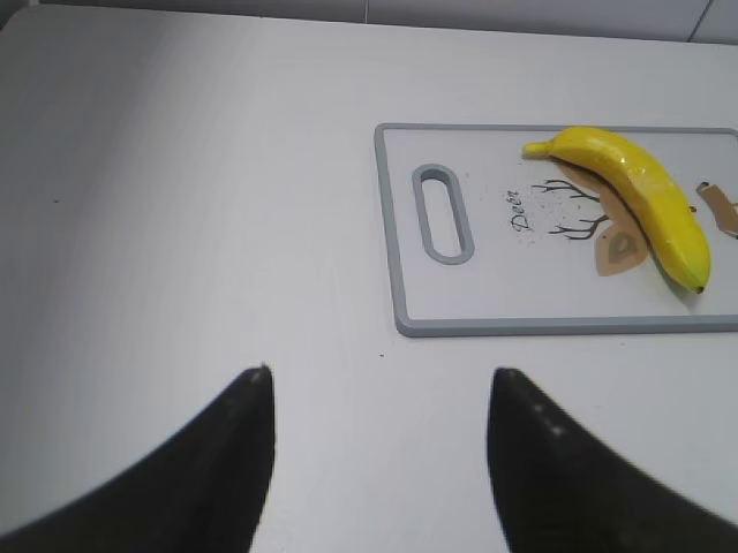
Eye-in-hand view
how far forward along the tool axis is the cutting board located at (547, 254) relative to the finger tips
Give it in cm. Tell me briefly.
31.8 cm more.

Which way should I jog the tool to line it up with the cutting board located at (547, 254), left or right? Tell me briefly.
Right, I think.

